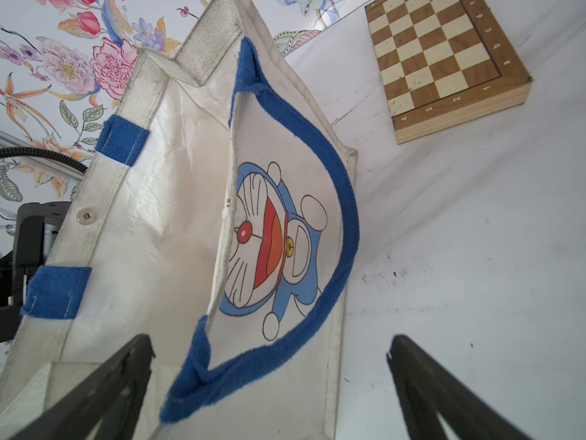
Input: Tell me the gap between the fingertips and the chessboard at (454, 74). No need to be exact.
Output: 34cm
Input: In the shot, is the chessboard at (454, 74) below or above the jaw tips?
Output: above
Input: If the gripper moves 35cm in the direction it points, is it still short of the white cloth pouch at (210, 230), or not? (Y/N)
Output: N
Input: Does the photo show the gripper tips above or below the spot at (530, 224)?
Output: below
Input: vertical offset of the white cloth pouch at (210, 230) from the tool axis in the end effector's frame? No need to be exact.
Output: down by 8cm
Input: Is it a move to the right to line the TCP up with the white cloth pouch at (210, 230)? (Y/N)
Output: N
